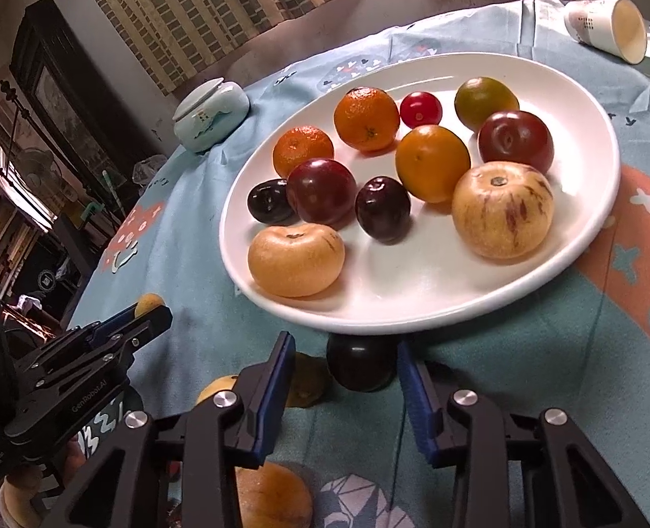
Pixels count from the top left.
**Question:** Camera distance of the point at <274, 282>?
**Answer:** About 0.140m.

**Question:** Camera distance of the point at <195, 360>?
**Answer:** About 0.191m.

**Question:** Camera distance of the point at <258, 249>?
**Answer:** About 0.143m.

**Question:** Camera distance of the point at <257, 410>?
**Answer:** About 0.076m.

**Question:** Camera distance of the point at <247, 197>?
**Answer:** About 0.225m.

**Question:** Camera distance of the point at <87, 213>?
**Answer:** About 1.360m.

